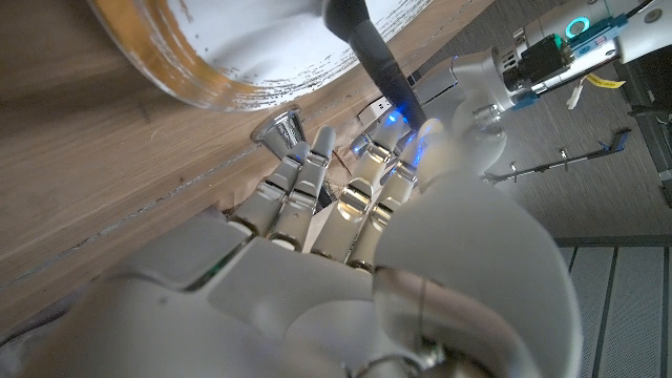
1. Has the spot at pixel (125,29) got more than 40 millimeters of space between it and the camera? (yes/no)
Yes.
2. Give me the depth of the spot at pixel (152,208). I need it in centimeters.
Roughly 30.2 centimeters.
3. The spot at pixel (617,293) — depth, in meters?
Roughly 1.409 meters.
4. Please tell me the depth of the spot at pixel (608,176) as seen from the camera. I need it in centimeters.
Roughly 146.2 centimeters.
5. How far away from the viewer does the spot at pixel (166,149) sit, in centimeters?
Roughly 19.2 centimeters.
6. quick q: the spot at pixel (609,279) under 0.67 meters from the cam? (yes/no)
No.
